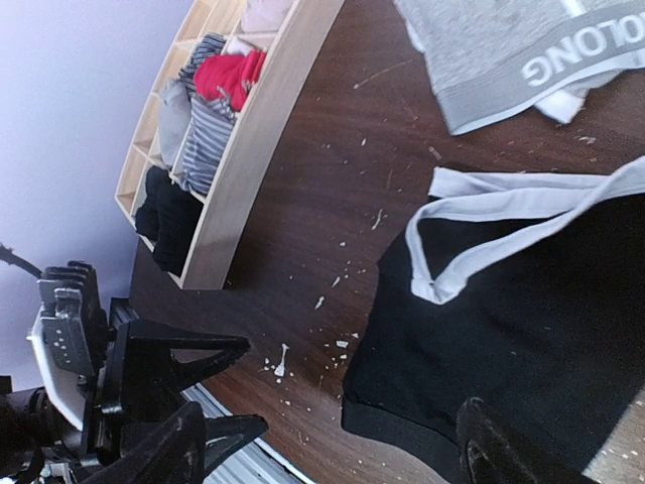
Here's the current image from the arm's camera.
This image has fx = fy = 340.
[INFO] the black cloth at <540, 338> observed depth: 165 mm
[INFO] wrist cam up-down from the gripper's centerline to the grey waistband at <597, 52>: Up 134 mm
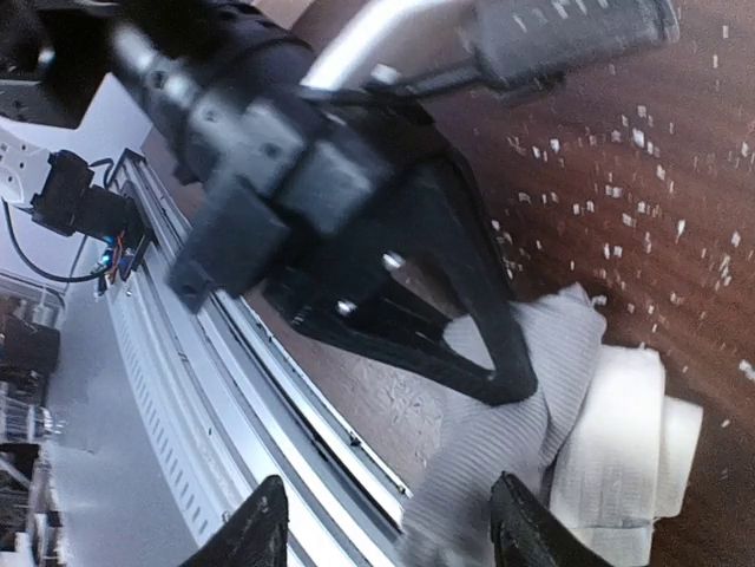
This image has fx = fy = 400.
[INFO] the grey cloth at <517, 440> observed depth: 105 mm
[INFO] wrist cam up-down from the gripper's centerline to the grey cloth: Up 3 mm
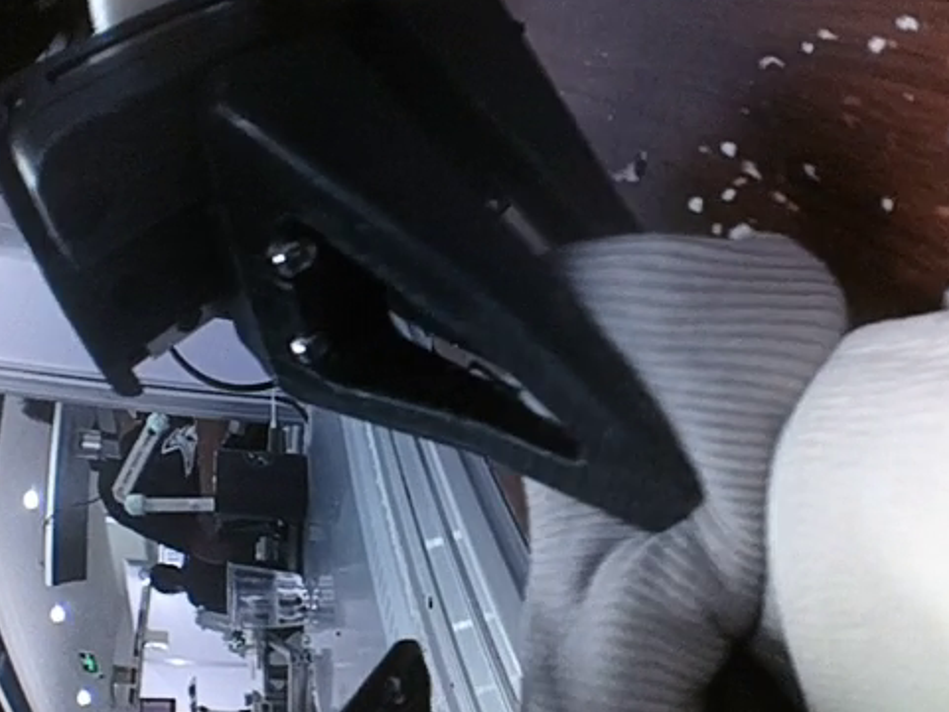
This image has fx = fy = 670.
[INFO] the grey cloth at <727, 326> observed depth: 73 mm
[INFO] wrist cam up-down from the gripper's centerline to the grey cloth at <727, 326>: Up 56 mm
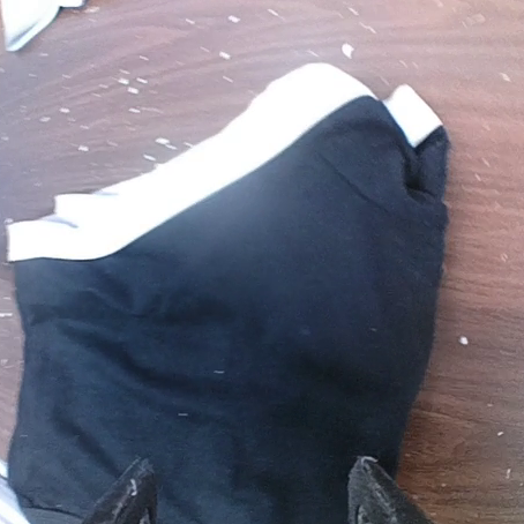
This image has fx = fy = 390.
[INFO] the black cloth at <245, 350> observed depth: 143 mm
[INFO] wrist cam up-down from the gripper's centerline to the black cloth at <245, 350>: Up 3 mm
